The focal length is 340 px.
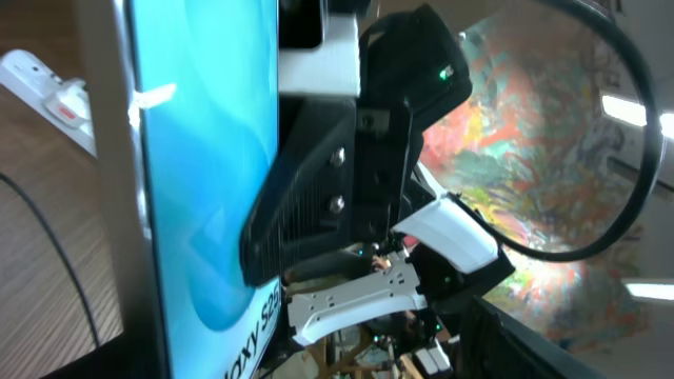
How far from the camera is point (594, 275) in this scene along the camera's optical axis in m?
3.007

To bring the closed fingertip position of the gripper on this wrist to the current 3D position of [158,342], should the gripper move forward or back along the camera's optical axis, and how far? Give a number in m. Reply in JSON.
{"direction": "back", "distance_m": 0.033}

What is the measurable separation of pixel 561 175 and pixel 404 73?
118.62 inches

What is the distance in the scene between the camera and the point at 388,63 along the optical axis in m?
0.216

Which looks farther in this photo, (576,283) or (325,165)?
(576,283)

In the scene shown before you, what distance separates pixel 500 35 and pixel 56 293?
2.426 meters

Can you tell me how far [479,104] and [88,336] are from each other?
8.154 feet

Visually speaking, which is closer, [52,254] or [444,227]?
[444,227]

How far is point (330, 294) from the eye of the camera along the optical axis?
492mm

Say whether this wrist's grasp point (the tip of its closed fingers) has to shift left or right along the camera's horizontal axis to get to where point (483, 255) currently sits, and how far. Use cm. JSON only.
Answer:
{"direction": "right", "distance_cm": 17.8}

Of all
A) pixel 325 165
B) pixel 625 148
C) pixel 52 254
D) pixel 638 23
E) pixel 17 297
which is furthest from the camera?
pixel 625 148

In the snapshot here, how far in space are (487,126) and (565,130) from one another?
1.872 ft

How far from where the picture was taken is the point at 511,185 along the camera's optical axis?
275.3 cm

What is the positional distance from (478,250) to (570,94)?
248.7 centimetres

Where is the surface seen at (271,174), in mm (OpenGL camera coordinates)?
(-20, 5, -104)

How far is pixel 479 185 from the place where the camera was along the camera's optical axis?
274.7cm

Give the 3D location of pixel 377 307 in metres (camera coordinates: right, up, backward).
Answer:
(0.056, -0.163, -0.474)

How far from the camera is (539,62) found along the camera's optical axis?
219.2 cm

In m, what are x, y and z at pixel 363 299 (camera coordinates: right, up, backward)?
(0.037, -0.152, -0.477)

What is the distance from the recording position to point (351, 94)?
0.490 ft

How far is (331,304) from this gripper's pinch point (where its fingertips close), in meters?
0.411

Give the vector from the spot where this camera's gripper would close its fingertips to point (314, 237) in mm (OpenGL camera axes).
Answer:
(-7, 17, -29)

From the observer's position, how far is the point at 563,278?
304.9 cm

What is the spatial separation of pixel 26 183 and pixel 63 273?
0.114 metres

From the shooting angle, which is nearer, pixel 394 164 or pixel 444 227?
pixel 394 164

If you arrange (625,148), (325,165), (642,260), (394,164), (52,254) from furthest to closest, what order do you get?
(642,260) → (625,148) → (52,254) → (394,164) → (325,165)

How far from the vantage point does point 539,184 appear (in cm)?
274.1
